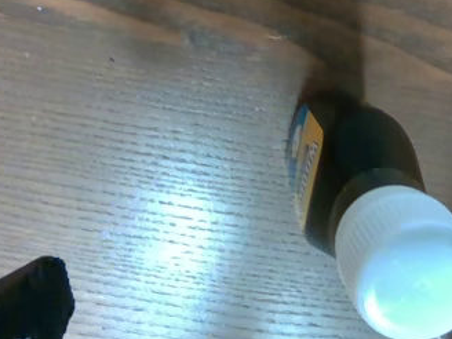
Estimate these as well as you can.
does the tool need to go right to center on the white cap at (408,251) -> Yes.
